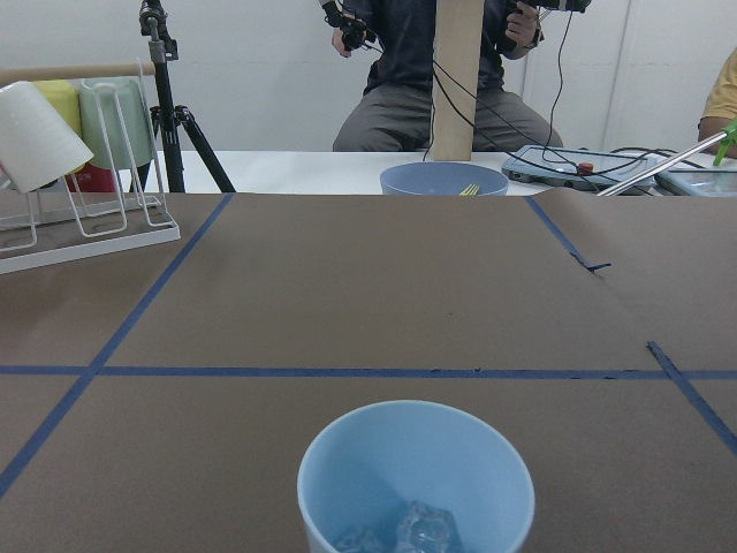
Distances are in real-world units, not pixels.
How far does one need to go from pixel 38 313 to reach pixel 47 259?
0.104 m

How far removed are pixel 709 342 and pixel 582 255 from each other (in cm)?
16.6

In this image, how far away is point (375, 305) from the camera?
0.456m

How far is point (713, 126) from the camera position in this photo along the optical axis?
4.598 feet

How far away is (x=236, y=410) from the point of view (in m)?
0.335

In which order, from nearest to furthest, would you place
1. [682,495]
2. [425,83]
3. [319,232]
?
[682,495] < [319,232] < [425,83]

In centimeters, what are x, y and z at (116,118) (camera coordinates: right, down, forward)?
(-25.7, -16.5, 54.5)

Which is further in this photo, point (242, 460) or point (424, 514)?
point (242, 460)

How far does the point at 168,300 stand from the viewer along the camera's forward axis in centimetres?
46.2

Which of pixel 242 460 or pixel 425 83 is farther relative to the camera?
pixel 425 83

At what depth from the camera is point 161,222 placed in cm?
59.4

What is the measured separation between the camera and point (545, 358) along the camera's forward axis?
1.271 feet

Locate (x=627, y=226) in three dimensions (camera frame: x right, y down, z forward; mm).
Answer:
(301, -62, 624)

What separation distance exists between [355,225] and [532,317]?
257 mm

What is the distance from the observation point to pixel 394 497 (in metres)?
0.220

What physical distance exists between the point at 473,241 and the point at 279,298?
23.1 cm

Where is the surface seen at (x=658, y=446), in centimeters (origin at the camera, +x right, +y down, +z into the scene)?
(16.7, 9.6, 30.9)

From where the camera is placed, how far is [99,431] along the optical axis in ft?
1.045

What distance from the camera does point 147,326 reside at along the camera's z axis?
1.391ft

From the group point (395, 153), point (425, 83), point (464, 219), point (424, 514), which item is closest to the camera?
point (424, 514)

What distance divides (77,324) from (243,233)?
21.6 cm

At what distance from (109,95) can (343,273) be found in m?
0.296

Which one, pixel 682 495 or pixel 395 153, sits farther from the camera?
pixel 395 153
